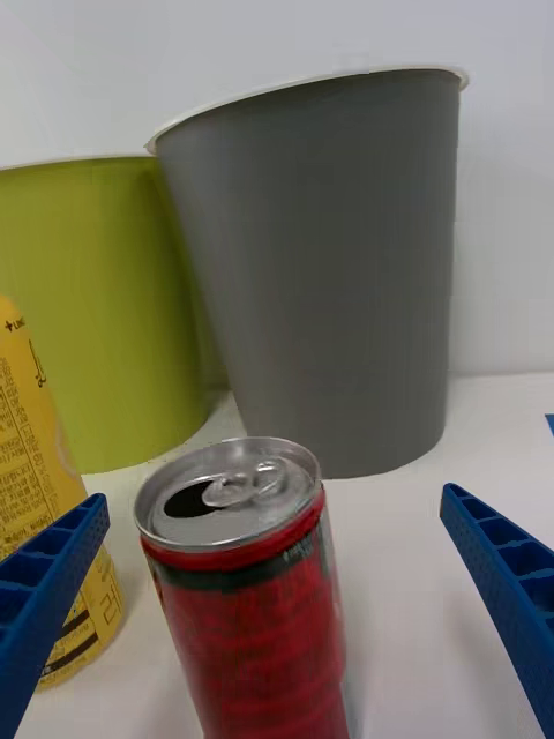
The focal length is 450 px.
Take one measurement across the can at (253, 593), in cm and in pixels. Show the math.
Physical size ≈ 4.9 cm
Opposite edges: (161, 608), (336, 581)
Apparent size = √((336 − 161)² + (608 − 581)²) = 177 px
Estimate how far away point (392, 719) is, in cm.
15.7
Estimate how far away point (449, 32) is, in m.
0.340
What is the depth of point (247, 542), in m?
0.105
